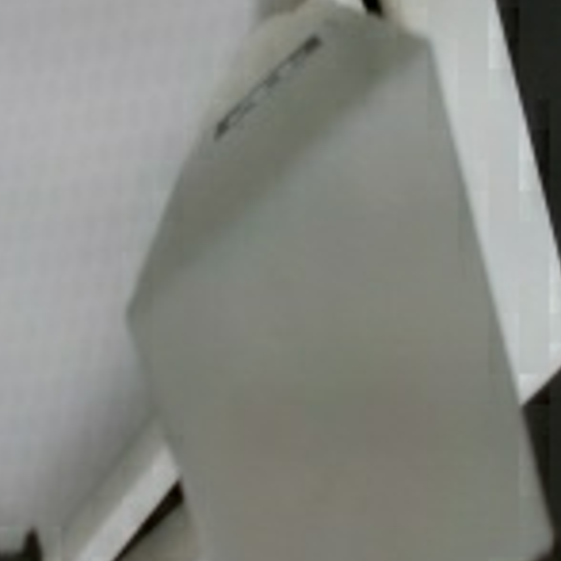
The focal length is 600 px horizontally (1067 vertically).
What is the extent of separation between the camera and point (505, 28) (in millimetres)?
180

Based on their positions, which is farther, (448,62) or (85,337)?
(85,337)

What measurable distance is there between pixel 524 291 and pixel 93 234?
124mm

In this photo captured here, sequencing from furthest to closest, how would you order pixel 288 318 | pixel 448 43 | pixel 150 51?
pixel 150 51 > pixel 448 43 > pixel 288 318

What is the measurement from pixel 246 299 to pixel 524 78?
15.4 centimetres

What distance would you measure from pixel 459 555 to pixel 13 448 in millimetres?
171

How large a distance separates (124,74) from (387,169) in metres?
0.139

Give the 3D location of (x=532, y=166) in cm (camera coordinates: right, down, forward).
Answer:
(6.5, -1.7, 16.0)

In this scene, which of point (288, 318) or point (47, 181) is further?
point (47, 181)

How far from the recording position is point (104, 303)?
0.187 meters

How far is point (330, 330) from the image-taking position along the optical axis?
0.176 feet

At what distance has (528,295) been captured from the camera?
165mm

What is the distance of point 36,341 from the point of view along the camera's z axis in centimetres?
18.8

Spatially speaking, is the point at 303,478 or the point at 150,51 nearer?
the point at 303,478

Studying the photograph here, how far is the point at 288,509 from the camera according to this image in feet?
0.187

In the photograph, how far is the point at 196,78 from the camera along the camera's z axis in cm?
17.8

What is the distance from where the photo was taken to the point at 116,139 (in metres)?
0.179

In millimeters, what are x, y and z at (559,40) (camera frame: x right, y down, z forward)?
(81, -40, 181)

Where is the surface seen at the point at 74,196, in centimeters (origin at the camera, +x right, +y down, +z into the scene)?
(-6.3, -1.4, 18.1)

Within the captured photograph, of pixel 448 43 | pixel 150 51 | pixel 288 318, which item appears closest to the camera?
pixel 288 318

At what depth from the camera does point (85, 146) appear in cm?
17.9

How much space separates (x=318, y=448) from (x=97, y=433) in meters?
0.153

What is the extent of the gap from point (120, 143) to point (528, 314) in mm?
119
